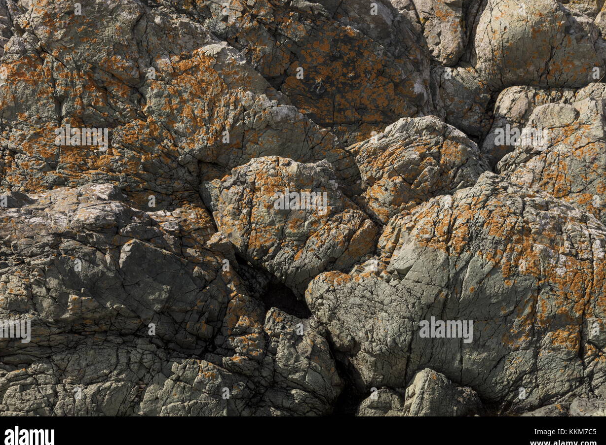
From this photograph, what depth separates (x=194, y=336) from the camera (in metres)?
13.7

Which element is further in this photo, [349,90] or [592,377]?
[349,90]

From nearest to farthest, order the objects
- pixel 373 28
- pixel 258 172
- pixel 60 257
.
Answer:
pixel 60 257 → pixel 258 172 → pixel 373 28

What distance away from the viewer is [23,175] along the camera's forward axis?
1559cm

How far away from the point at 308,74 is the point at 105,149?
6.69 metres

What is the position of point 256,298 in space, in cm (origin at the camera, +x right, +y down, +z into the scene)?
(-125, 204, 1499)

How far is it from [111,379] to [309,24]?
12252 millimetres

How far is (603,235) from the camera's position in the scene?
47.1 ft

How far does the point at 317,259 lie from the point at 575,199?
27.0ft

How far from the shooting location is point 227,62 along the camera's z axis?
16.7m

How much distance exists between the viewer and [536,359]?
1333cm

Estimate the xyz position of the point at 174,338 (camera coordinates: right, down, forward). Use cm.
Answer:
(-311, 281, 1349)

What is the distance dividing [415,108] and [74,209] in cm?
1108

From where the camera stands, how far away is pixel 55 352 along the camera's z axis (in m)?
12.8

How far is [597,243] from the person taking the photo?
46.1ft

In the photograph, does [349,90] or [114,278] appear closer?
[114,278]

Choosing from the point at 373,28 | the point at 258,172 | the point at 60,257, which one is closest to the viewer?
the point at 60,257

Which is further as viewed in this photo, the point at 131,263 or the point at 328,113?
the point at 328,113

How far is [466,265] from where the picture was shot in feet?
45.1

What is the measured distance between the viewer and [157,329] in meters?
13.4

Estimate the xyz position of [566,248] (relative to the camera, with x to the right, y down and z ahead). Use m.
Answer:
(6.58, 0.65, 13.94)

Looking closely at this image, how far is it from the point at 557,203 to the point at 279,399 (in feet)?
29.2

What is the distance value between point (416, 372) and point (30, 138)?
40.4 feet
